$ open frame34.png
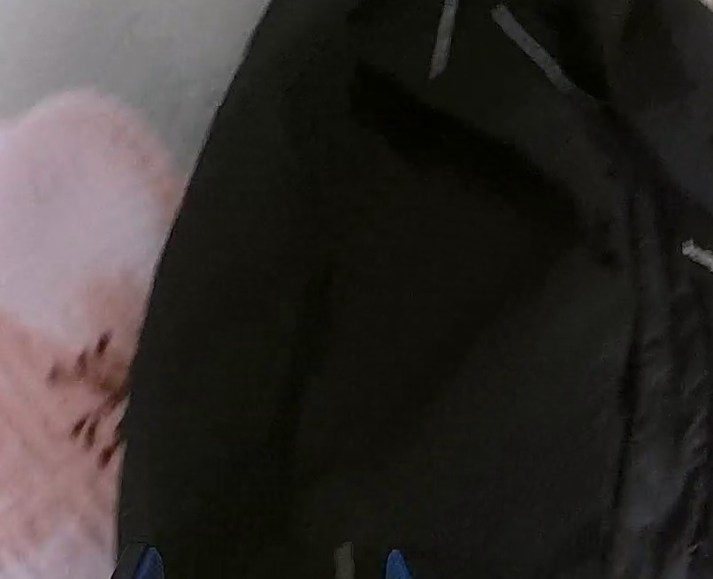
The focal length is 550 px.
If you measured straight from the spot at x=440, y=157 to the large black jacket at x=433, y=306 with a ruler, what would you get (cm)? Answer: Roughly 6.3 centimetres in a straight line.
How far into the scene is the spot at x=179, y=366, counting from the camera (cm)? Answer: I'd estimate 15.1 centimetres.
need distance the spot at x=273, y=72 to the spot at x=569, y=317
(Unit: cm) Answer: My estimate is 17.1 centimetres.
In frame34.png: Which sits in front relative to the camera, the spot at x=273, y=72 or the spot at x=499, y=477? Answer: The spot at x=273, y=72 is closer to the camera.
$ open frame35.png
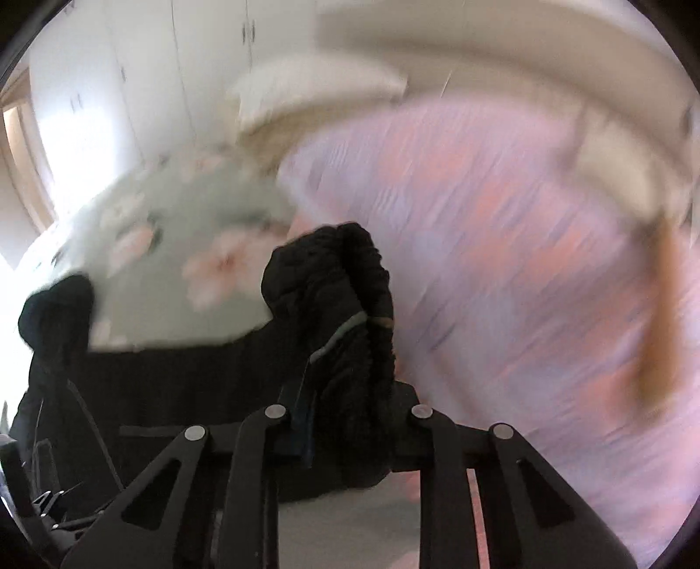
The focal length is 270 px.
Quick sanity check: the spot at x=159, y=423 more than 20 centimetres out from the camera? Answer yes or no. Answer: yes
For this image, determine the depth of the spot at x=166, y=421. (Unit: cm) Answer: 25.6 centimetres, roughly.
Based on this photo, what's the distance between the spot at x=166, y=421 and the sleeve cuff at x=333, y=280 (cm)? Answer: Straight line: 31.2 centimetres.
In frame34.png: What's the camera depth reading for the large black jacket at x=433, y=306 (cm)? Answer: Roughly 20.6 centimetres.
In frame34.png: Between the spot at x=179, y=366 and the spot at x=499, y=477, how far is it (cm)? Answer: About 13.8 centimetres apart.
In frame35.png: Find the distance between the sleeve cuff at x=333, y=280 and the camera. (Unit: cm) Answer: Its depth is about 11.9 centimetres.
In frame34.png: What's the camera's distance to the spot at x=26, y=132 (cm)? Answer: I'd estimate 15.1 centimetres.
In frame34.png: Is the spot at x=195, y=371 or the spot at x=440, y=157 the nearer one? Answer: The nearer one is the spot at x=195, y=371.
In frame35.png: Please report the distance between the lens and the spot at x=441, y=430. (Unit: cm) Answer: Estimated at 6.7 centimetres.
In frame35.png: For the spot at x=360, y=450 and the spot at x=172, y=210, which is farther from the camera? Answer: Probably the spot at x=172, y=210.
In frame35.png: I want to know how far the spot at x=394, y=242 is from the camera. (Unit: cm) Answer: Depth: 18.4 centimetres.
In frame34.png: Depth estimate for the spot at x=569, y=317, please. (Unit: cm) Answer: It's about 25.2 centimetres away.
